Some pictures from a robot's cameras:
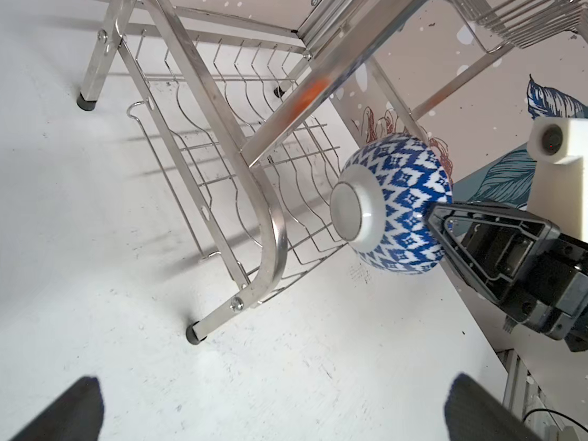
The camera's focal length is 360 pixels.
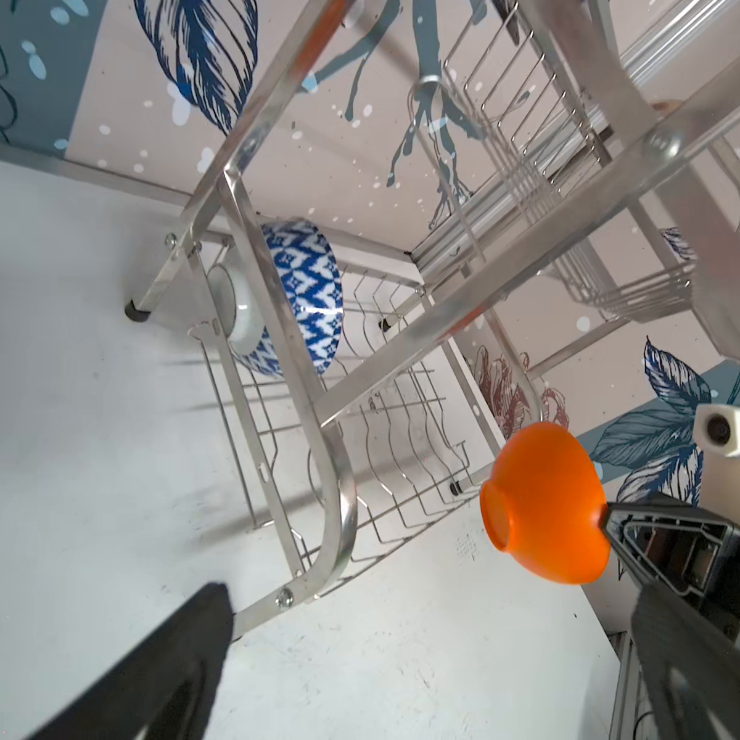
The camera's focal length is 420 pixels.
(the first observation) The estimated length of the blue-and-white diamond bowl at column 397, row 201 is 104 millimeters.
